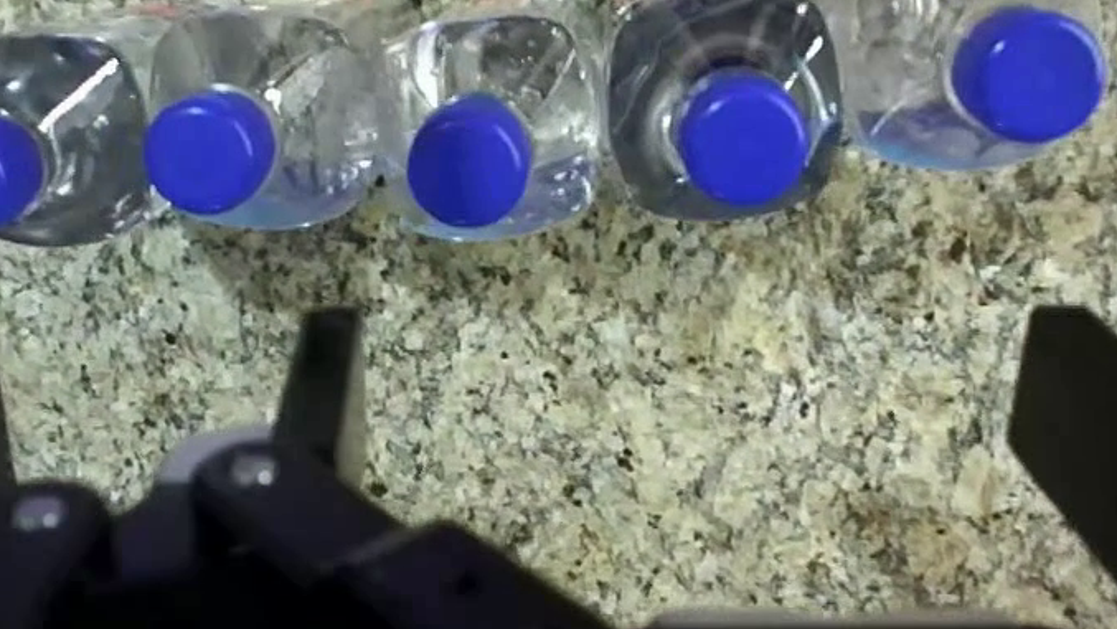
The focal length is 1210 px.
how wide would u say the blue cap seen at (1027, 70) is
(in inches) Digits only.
1.3
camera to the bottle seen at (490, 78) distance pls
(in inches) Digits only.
12.8
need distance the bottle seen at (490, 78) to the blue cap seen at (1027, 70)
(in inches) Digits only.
5.2
